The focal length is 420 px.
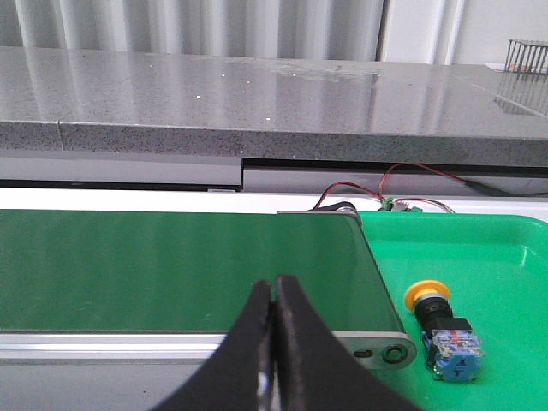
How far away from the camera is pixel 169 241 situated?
33.6 centimetres

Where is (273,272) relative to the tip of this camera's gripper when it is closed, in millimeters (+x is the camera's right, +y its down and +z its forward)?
(-3, 24, 187)

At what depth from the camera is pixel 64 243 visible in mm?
328

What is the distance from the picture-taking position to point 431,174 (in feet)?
1.787

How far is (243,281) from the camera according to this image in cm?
29.5

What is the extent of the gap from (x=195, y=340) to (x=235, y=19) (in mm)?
852

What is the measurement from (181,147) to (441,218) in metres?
0.312

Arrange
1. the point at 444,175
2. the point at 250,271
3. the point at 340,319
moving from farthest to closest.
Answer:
the point at 444,175 → the point at 250,271 → the point at 340,319

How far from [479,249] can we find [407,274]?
0.320 feet

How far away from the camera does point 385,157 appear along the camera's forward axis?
0.520m

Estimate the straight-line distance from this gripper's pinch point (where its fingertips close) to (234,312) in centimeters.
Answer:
15.9

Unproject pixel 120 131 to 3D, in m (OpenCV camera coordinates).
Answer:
(-0.189, -0.078, 0.506)

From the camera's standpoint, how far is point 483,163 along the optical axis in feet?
1.723

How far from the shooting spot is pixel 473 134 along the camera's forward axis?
1.693ft

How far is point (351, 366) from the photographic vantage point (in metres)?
0.072

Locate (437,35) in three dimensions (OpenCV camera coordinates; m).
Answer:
(0.353, -0.356, 0.935)

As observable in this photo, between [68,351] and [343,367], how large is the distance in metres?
0.234

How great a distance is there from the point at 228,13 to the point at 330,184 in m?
0.579

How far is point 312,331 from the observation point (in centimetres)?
8.4

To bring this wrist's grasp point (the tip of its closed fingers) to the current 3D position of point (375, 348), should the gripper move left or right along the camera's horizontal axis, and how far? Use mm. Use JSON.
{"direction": "right", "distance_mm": 58}

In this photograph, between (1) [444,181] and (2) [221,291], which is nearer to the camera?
(2) [221,291]

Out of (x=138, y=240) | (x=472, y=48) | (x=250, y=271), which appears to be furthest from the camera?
(x=472, y=48)

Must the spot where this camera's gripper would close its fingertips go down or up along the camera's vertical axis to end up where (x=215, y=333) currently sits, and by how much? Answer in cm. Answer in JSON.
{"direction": "down", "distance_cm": 5.1}

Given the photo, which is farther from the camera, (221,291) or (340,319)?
(221,291)

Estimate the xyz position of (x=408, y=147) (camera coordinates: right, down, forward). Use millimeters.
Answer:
(161, -60, 514)

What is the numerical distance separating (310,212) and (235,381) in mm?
318

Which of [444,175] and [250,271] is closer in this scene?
[250,271]
